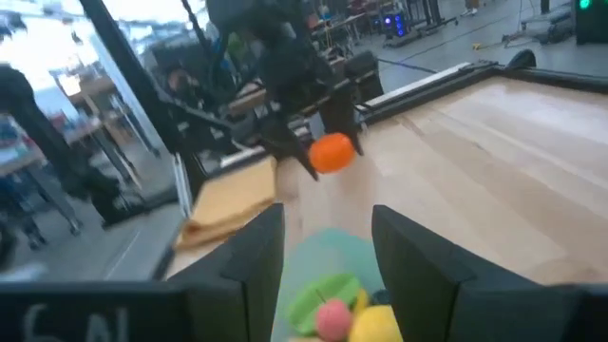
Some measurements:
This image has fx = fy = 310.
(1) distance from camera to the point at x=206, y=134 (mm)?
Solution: approximately 702 mm
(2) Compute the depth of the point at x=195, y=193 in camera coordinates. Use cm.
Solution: approximately 70.9 cm
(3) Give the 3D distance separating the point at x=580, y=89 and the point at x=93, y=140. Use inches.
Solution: approximately 179.0 in
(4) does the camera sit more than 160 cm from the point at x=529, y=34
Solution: yes
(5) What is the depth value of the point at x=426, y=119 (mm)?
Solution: approximately 616 mm
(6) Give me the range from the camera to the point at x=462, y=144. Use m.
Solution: approximately 0.477 m
